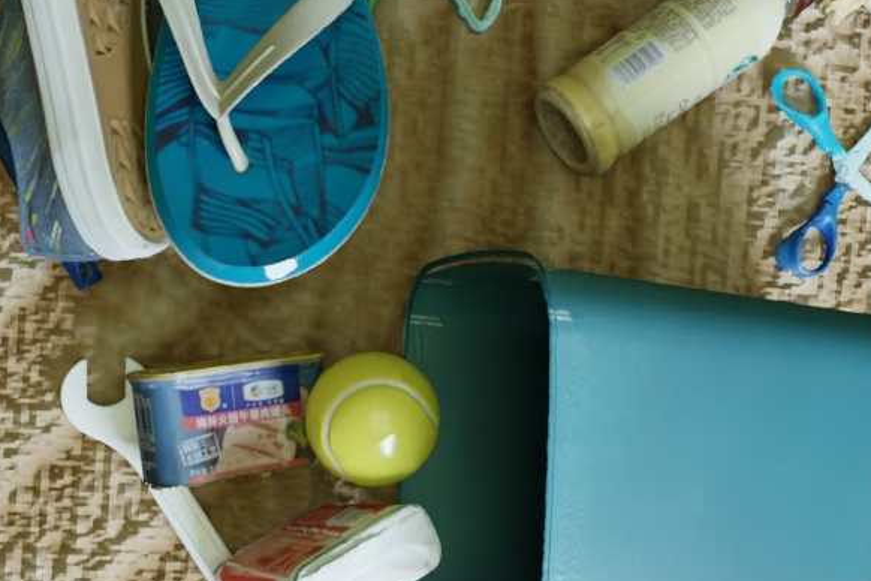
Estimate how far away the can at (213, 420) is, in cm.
69.2
